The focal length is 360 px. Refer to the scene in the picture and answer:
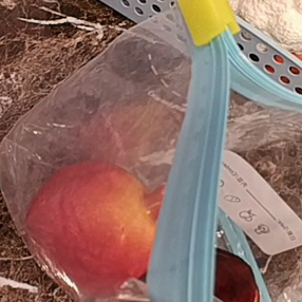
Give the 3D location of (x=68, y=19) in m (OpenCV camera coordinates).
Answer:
(-0.079, -0.119, 0.313)

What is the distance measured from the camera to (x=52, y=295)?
0.237 metres

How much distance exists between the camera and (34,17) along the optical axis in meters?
0.309

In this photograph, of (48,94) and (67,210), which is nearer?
(67,210)

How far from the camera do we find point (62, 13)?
31.5cm

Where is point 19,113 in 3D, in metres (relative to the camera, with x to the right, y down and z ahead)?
(-0.105, -0.030, 0.277)

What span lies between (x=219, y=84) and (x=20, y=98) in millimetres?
238

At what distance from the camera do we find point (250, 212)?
0.683 feet

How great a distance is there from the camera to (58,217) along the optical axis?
15.9 centimetres

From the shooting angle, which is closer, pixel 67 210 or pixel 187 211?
pixel 187 211

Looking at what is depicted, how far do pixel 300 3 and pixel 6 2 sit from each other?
0.259 m

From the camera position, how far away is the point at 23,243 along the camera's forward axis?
0.804ft

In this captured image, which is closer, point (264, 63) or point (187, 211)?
point (187, 211)

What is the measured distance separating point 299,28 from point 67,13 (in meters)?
0.206

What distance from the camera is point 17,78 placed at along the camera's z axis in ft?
0.940

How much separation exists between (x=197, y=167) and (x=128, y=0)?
0.859 feet

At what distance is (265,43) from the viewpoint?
24.2 cm

